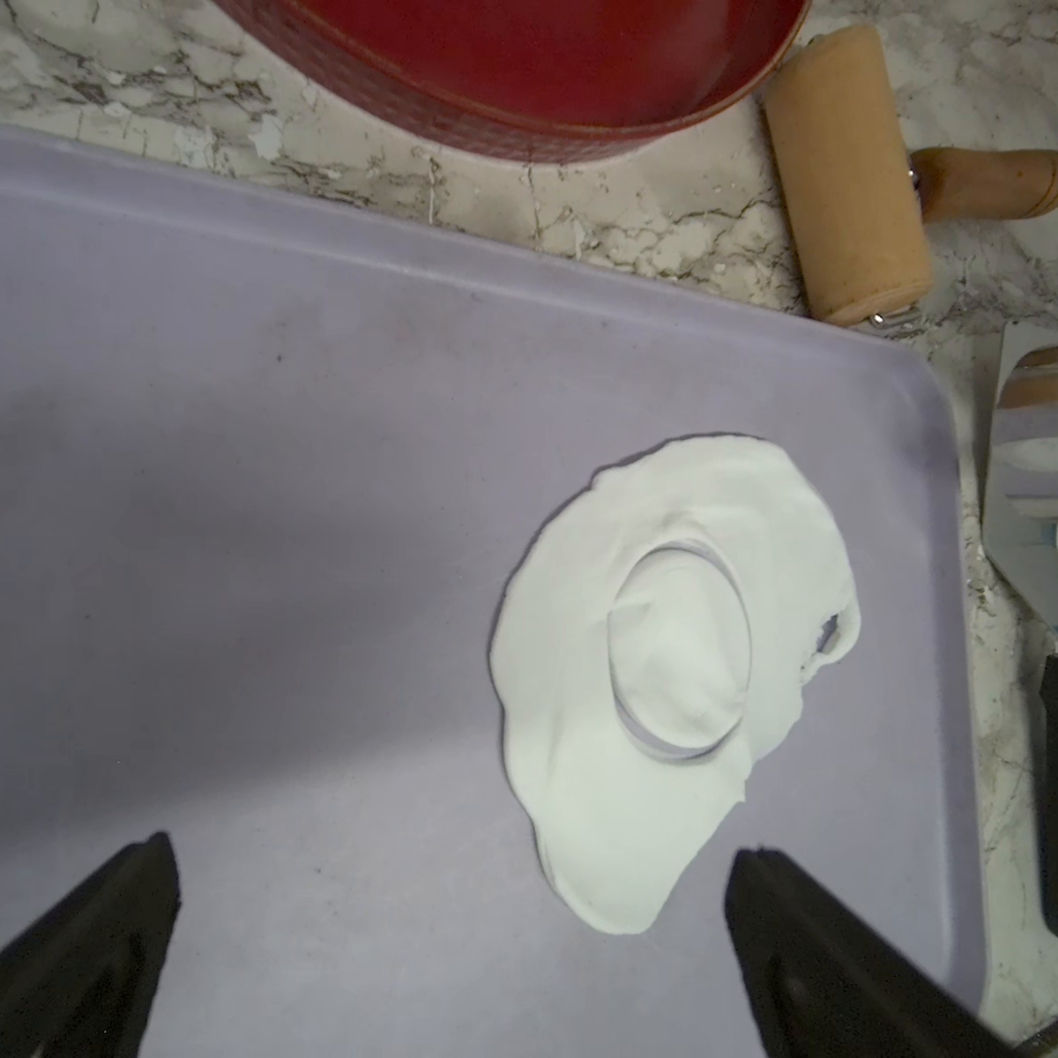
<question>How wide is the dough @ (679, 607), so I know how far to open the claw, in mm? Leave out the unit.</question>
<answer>162</answer>
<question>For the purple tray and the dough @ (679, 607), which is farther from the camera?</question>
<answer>dough</answer>
